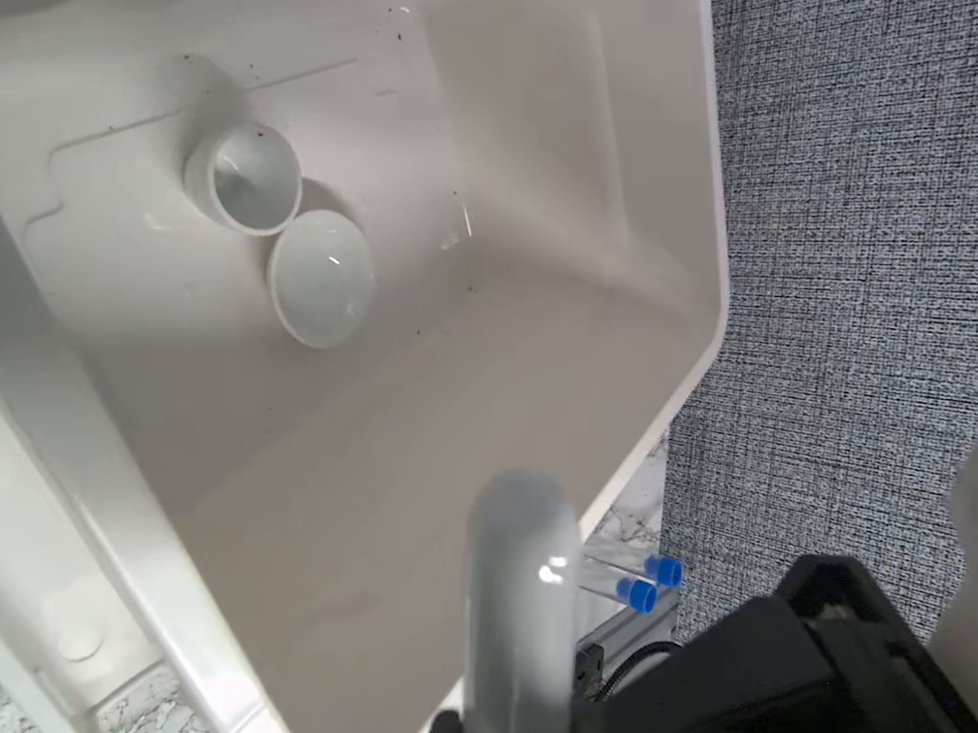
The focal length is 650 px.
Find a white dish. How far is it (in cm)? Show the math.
Position in the image: (322, 281)
Edge pixels: (270, 289), (373, 269)
Size in pixels = √((373 - 270)² + (289 - 269)²) = 105 px
Real size ≈ 6.0 cm
Depth = focal length · real size / size in pixels = 650 · 6.0 / 105 = 37.1 cm
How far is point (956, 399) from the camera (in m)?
0.658
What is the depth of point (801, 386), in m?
0.748
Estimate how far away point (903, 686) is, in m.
0.120
